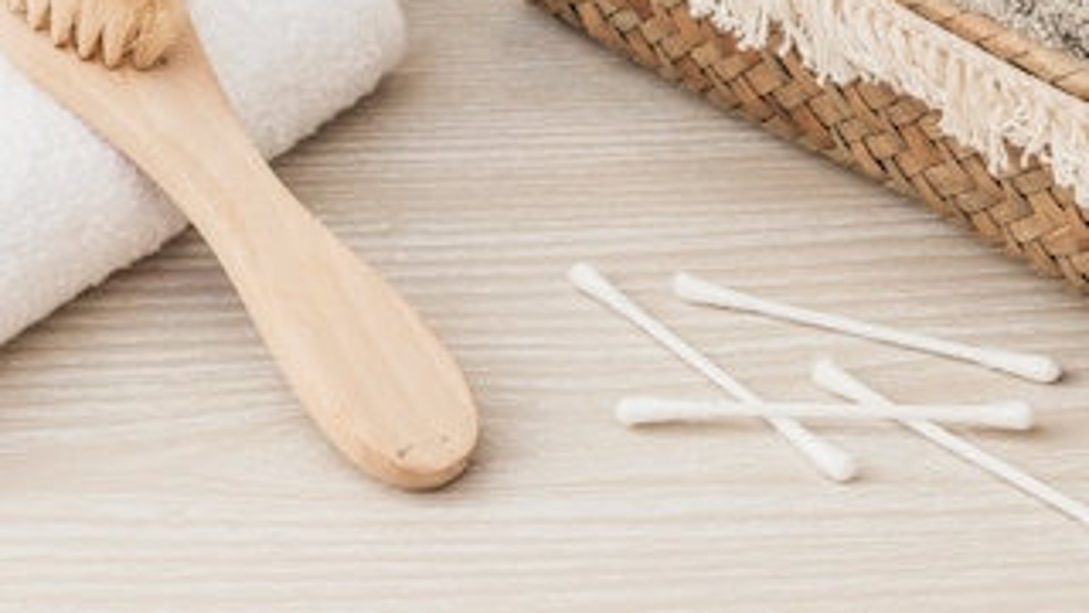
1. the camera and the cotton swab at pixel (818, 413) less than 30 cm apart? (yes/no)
no
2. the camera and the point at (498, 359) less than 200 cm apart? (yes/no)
yes
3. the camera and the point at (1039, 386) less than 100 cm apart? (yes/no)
yes
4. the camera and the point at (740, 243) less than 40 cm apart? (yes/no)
no
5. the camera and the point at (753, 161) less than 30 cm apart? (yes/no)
no
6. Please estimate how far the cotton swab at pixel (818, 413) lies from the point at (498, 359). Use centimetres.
6.3 cm
